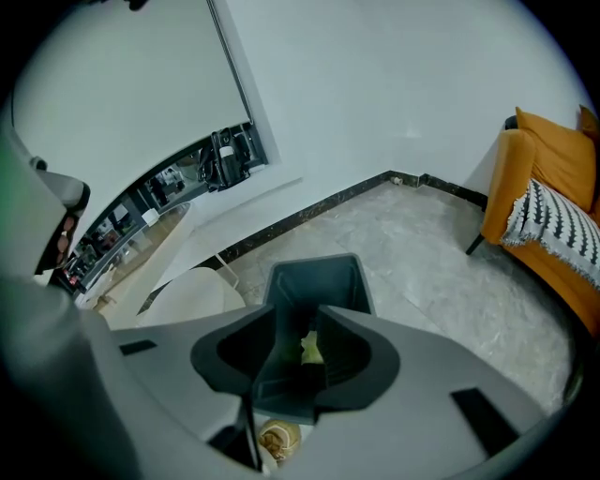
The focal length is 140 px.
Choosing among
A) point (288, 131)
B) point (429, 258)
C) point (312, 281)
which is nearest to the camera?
point (312, 281)

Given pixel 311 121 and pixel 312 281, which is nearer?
pixel 312 281

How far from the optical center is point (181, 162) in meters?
0.707

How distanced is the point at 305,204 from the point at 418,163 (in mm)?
982

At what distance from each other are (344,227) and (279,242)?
1.269 ft

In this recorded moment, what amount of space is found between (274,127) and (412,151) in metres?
1.048

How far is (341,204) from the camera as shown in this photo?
98.0 cm

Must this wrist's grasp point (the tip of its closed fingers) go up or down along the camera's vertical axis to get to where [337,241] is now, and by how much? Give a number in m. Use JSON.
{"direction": "up", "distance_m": 0.038}

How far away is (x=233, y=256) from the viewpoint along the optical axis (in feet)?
2.649

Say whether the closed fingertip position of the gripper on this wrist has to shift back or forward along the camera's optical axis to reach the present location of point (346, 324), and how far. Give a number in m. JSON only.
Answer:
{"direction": "back", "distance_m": 0.034}

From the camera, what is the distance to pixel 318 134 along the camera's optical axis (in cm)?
66.9

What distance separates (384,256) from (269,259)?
566 mm

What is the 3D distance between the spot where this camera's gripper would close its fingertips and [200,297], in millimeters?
456

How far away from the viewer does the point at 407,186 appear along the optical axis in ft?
3.218

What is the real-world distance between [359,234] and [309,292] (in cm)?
49.9

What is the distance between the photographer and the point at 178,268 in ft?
2.216

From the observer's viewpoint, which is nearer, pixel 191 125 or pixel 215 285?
pixel 215 285

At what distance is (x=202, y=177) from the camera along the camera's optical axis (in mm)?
625

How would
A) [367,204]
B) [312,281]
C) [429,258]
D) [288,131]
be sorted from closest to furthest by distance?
1. [312,281]
2. [429,258]
3. [288,131]
4. [367,204]

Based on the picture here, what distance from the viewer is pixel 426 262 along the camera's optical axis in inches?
18.53

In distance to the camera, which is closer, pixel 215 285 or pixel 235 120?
pixel 215 285

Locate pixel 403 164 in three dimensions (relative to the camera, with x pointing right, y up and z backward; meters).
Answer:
(0.872, 0.615, -0.943)

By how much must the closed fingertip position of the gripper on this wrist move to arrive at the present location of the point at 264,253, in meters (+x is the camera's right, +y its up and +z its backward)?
(-0.186, -0.034, -0.688)

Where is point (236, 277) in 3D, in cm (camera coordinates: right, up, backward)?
(-31.8, -20.4, -68.2)

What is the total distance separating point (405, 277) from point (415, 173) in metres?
0.961

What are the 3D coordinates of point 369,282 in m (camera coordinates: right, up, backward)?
(0.272, -0.169, -0.496)

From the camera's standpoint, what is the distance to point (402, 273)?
1.569 feet
